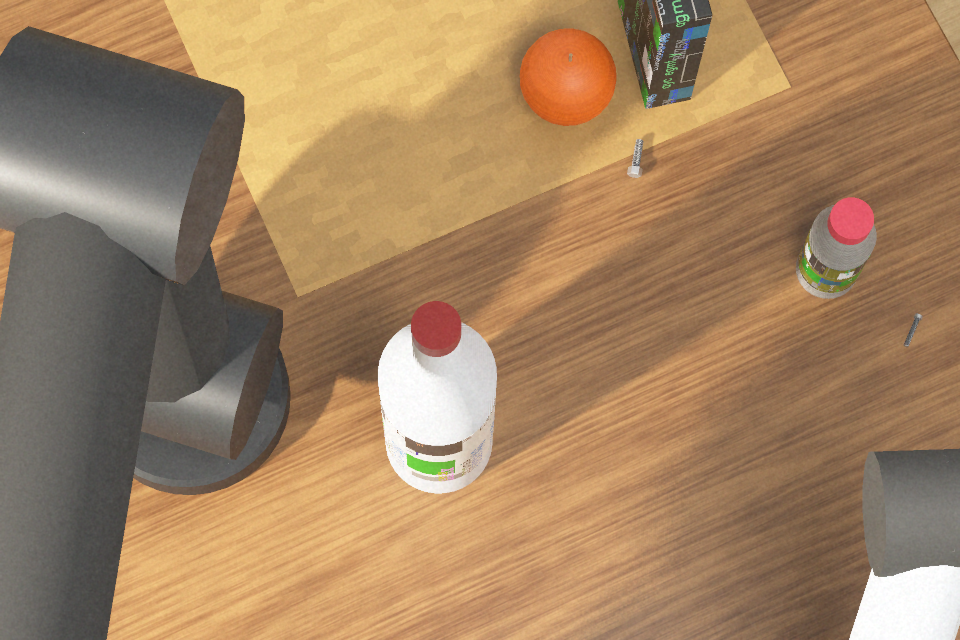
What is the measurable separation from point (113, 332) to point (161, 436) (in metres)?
0.369

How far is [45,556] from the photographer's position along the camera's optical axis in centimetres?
123.4

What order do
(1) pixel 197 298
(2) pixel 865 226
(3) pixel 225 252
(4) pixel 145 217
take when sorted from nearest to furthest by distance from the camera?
(4) pixel 145 217 → (1) pixel 197 298 → (2) pixel 865 226 → (3) pixel 225 252

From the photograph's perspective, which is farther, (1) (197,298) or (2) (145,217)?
(1) (197,298)

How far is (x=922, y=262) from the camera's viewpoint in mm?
1760

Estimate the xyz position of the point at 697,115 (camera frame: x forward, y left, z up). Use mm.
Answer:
(1788, -161, 151)

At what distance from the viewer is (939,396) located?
5.682 feet

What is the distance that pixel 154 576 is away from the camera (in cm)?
169.0

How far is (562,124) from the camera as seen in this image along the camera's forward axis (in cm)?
175.7

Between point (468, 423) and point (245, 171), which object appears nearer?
point (468, 423)

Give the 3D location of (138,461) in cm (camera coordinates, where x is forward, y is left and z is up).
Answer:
(167.7, 23.7, -9.8)

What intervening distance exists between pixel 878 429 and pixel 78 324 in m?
0.698

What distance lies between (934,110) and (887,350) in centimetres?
19.0

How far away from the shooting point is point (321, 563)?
1694mm

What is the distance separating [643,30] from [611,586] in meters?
0.395

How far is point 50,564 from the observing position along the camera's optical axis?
123.6 centimetres

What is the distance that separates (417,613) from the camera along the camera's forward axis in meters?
1.685

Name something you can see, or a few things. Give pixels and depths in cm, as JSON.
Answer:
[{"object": "bottle", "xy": [438, 400], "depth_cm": 150.4}]
